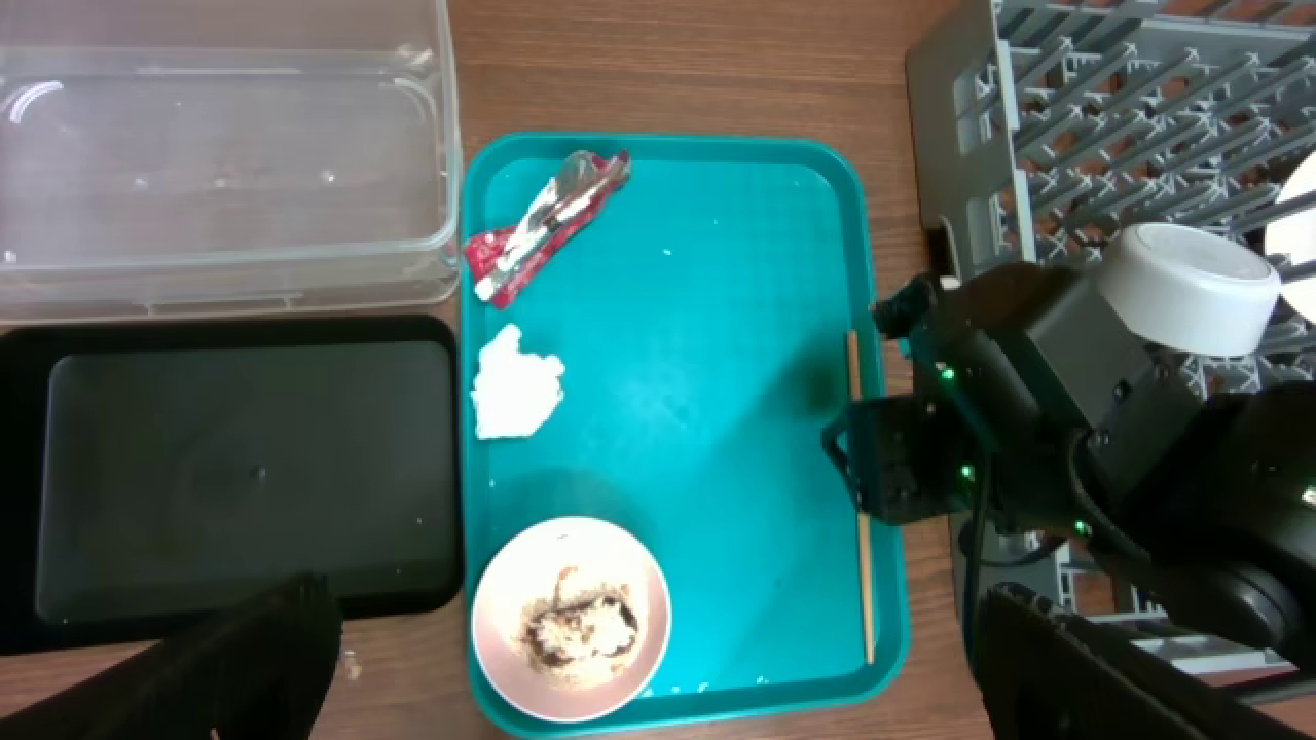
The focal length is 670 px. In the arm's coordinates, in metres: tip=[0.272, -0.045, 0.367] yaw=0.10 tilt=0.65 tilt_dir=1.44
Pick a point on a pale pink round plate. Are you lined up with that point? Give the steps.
Pale pink round plate: at (582, 543)
Spot straight below the gripper: (563, 517)
Offset right in the image ≈ 0.013 m
Offset up in the image ≈ -0.016 m
Image right, in the arm's axes = (cos(yaw), sin(yaw)) = (cos(0.10), sin(0.10)) = (0.995, 0.100)
Image up, in the arm's axes = (-sin(yaw), cos(yaw)) = (-0.100, 0.995)
Move = offset right · image right + offset up · image up = 0.013 · (0.995, 0.100) + (-0.016) · (-0.100, 0.995) = (0.015, -0.015) m
Target = tip + move = (0.272, -0.045) + (0.015, -0.015) = (0.287, -0.060) m
Length of the move = √(0.015² + (-0.015)²) = 0.021 m
Lined up (within 0.02 m)? 0.021 ≥ 0.02, so no
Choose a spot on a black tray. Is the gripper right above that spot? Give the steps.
Black tray: at (231, 451)
Spot straight below the gripper: (563, 517)
Offset right in the image ≈ -0.215 m
Offset up in the image ≈ 0.039 m
Image right, in the arm's axes = (cos(yaw), sin(yaw)) = (cos(0.10), sin(0.10)) = (0.995, 0.100)
Image up, in the arm's axes = (-sin(yaw), cos(yaw)) = (-0.100, 0.995)
Move = offset right · image right + offset up · image up = -0.215 · (0.995, 0.100) + 0.039 · (-0.100, 0.995) = (-0.218, 0.017) m
Target = tip + move = (0.272, -0.045) + (-0.218, 0.017) = (0.054, -0.028) m
Length of the move = √((-0.218)² + 0.017²) = 0.219 m
Lined up (within 0.02 m)? 0.219 ≥ 0.02, so no
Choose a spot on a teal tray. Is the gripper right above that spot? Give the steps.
Teal tray: at (691, 307)
Spot straight below the gripper: (563, 517)
Offset right in the image ≈ 0.091 m
Offset up in the image ≈ 0.152 m
Image right, in the arm's axes = (cos(yaw), sin(yaw)) = (cos(0.10), sin(0.10)) = (0.995, 0.100)
Image up, in the arm's axes = (-sin(yaw), cos(yaw)) = (-0.100, 0.995)
Move = offset right · image right + offset up · image up = 0.091 · (0.995, 0.100) + 0.152 · (-0.100, 0.995) = (0.075, 0.160) m
Target = tip + move = (0.272, -0.045) + (0.075, 0.160) = (0.347, 0.115) m
Length of the move = √(0.075² + 0.160²) = 0.177 m
Lined up (within 0.02 m)? 0.177 ≥ 0.02, so no
